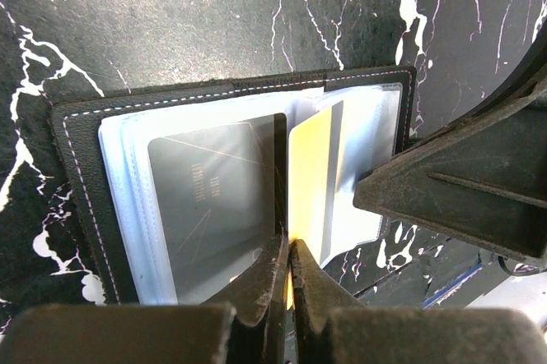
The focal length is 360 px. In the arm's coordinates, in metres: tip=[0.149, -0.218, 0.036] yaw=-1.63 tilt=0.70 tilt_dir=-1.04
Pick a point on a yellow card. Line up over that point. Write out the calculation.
Yellow card: pixel (311, 176)
Where the gripper would land: (271, 228)
Offset right in the image ≈ 0.021 m
Offset up in the image ≈ 0.020 m
Image right, in the arm's axes = (cos(yaw), sin(yaw)) = (cos(-1.63), sin(-1.63)) = (-0.059, -0.998)
Image up, in the arm's axes = (-sin(yaw), cos(yaw)) = (0.998, -0.059)
Move = offset right * image right + offset up * image up = 0.021 * (-0.059, -0.998) + 0.020 * (0.998, -0.059) = (0.019, -0.022) m
Target = tip + move = (0.149, -0.218) + (0.019, -0.022) = (0.168, -0.240) m
Length of the move = sqrt(0.019^2 + (-0.022)^2) = 0.029 m
Already lined up (within 0.02 m)? 0.029 >= 0.02, so no
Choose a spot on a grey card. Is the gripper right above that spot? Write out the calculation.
Grey card: pixel (211, 205)
Where the gripper would land: (271, 228)
Offset right in the image ≈ -0.026 m
Offset up in the image ≈ 0.020 m
Image right, in the arm's axes = (cos(yaw), sin(yaw)) = (cos(-1.63), sin(-1.63)) = (-0.059, -0.998)
Image up, in the arm's axes = (-sin(yaw), cos(yaw)) = (0.998, -0.059)
Move = offset right * image right + offset up * image up = -0.026 * (-0.059, -0.998) + 0.020 * (0.998, -0.059) = (0.021, 0.025) m
Target = tip + move = (0.149, -0.218) + (0.021, 0.025) = (0.170, -0.193) m
Length of the move = sqrt(0.021^2 + 0.025^2) = 0.033 m
Lined up (within 0.02 m)? 0.033 >= 0.02, so no
